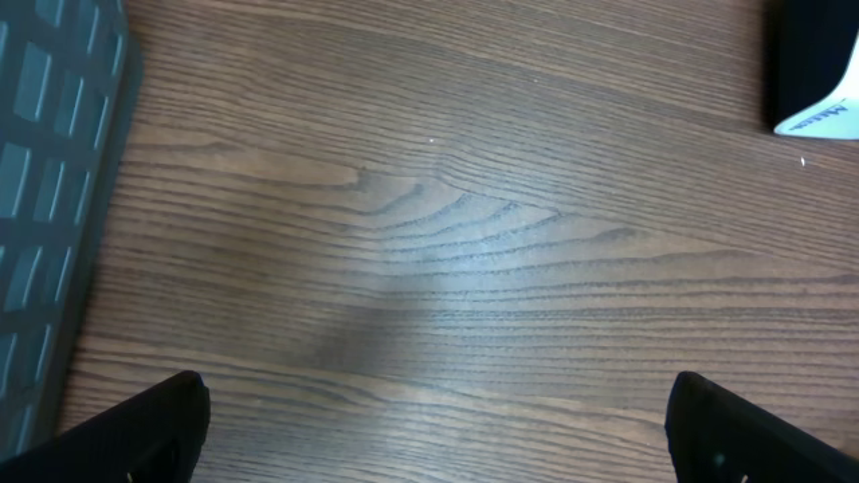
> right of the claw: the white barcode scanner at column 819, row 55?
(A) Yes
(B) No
A
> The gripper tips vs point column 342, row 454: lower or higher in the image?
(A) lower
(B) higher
B
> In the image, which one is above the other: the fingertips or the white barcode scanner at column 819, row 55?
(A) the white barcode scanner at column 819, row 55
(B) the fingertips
A
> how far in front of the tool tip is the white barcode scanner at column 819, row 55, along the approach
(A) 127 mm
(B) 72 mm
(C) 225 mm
C
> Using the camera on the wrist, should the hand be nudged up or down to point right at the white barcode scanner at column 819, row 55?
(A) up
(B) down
A
